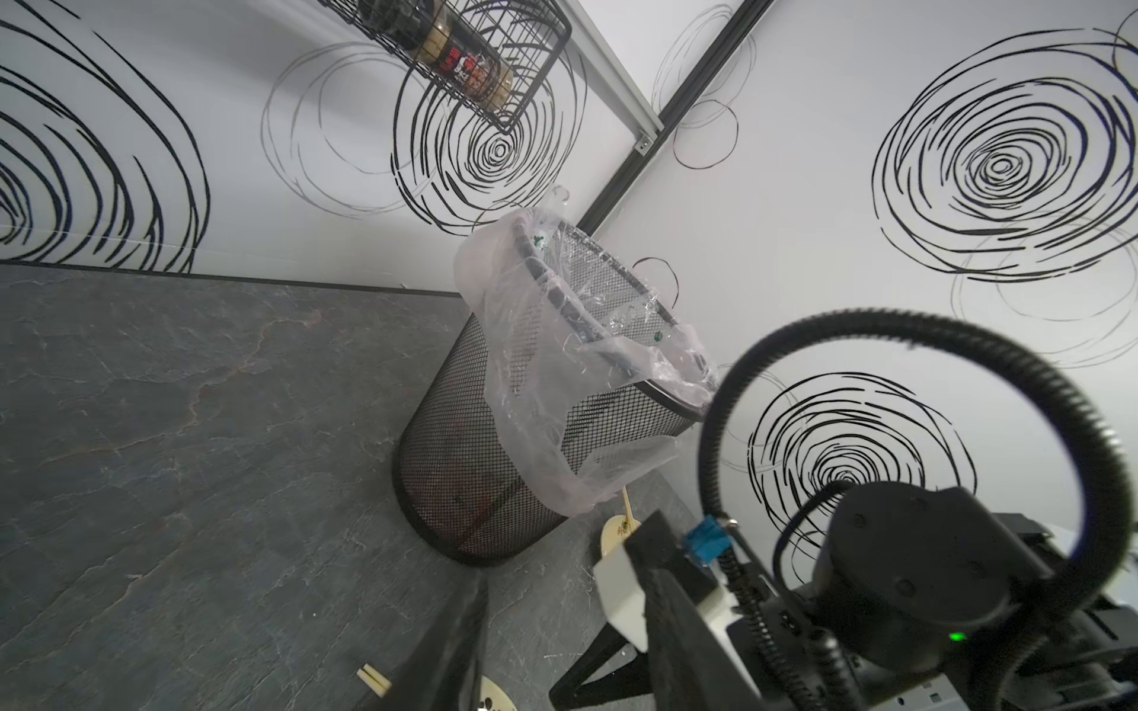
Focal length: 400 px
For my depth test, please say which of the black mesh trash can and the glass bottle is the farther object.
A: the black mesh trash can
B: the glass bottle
A: the black mesh trash can
